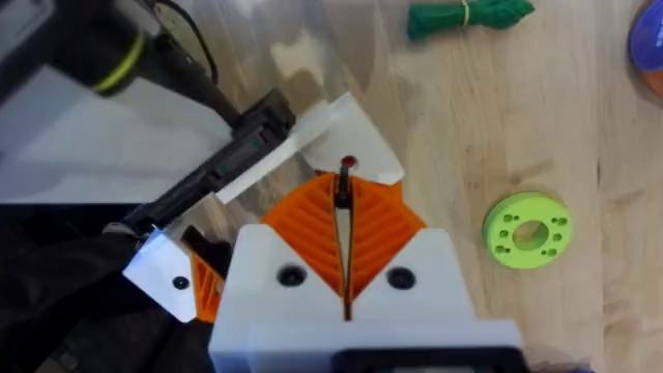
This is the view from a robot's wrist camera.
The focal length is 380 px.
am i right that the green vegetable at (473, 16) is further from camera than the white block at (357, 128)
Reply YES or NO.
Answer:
YES
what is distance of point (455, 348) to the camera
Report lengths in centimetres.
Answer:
8.9 centimetres
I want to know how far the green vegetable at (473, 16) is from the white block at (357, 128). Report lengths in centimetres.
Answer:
19.8 centimetres
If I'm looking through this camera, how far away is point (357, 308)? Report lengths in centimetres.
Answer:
10.3 centimetres
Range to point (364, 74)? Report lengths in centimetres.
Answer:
36.5 centimetres
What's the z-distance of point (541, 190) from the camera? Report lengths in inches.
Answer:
16.1 inches
